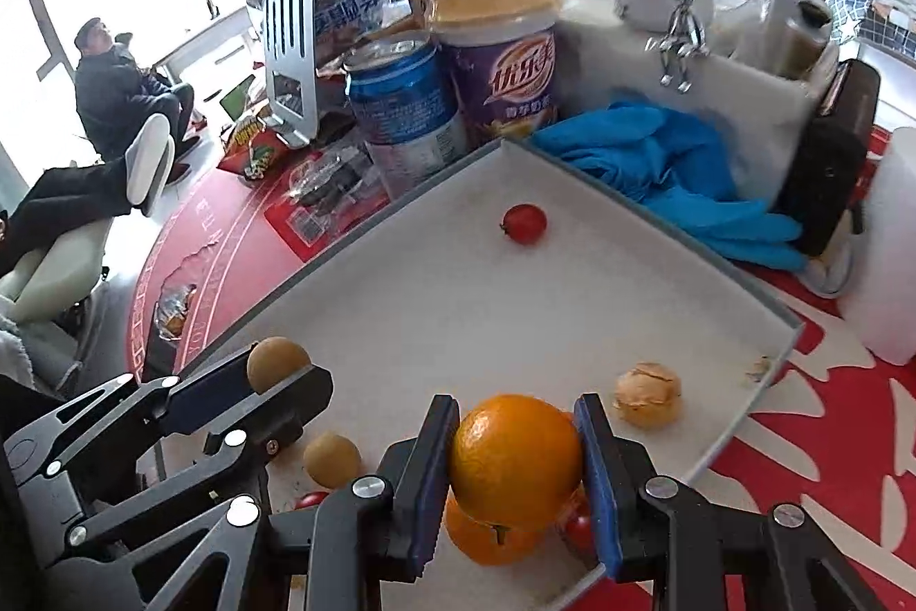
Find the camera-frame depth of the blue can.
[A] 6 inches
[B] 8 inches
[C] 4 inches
B
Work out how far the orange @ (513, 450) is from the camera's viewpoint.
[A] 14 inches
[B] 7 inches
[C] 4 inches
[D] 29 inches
C
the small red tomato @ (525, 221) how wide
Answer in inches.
1 inch
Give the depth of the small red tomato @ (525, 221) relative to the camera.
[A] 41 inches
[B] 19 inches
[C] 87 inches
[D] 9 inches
D
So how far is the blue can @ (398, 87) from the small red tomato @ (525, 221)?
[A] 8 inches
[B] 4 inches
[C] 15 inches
B
